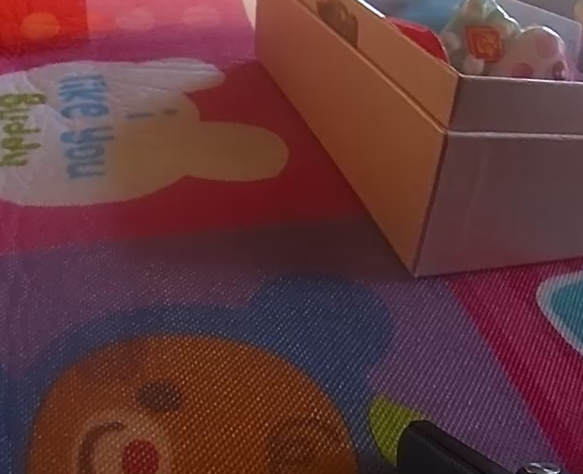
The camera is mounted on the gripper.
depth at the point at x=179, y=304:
192 millimeters
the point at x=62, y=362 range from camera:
167 millimeters
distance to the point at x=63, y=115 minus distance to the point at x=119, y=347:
112 millimeters
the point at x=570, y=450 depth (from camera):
162 millimeters
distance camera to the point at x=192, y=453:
150 millimeters
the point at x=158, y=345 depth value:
178 millimeters
